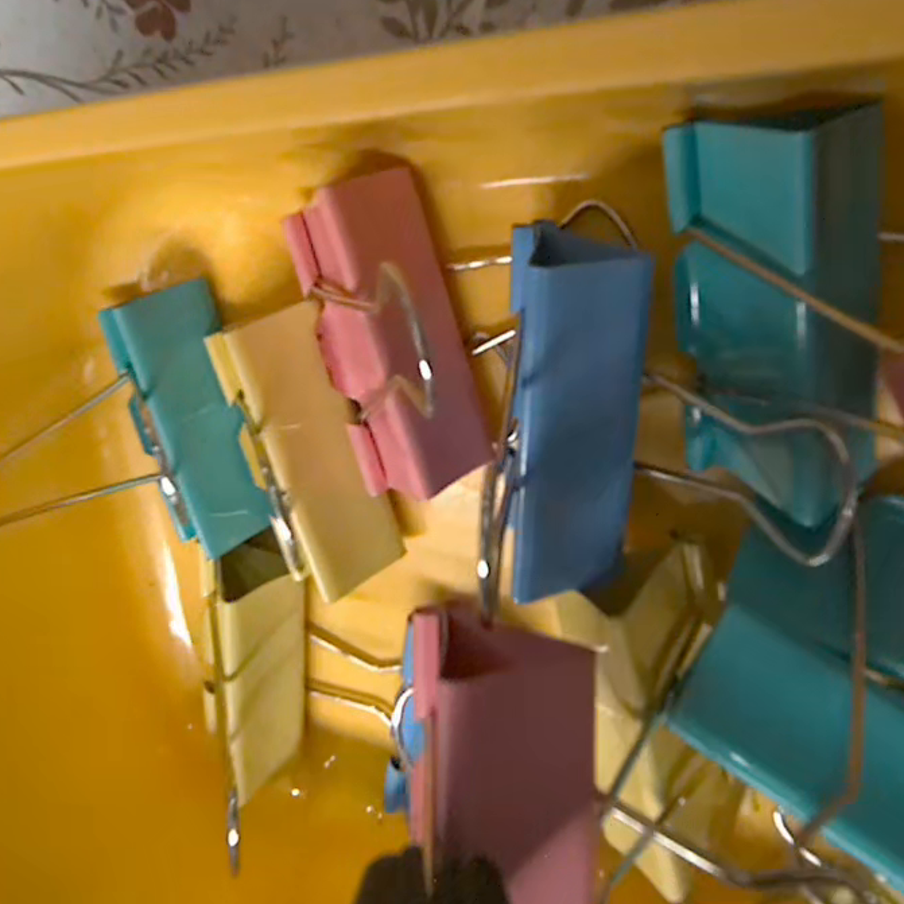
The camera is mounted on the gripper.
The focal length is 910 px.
Which way would a fan aimed from the teal binder clip seen at 772,183 at the yellow clip seen at 297,414 push the air, right or left as seen by the camera?
=> Left.
Of the yellow clip seen at 297,414 and the teal binder clip seen at 772,183, how many sit further right in the photo than the teal binder clip seen at 772,183: none or one?
=> None.
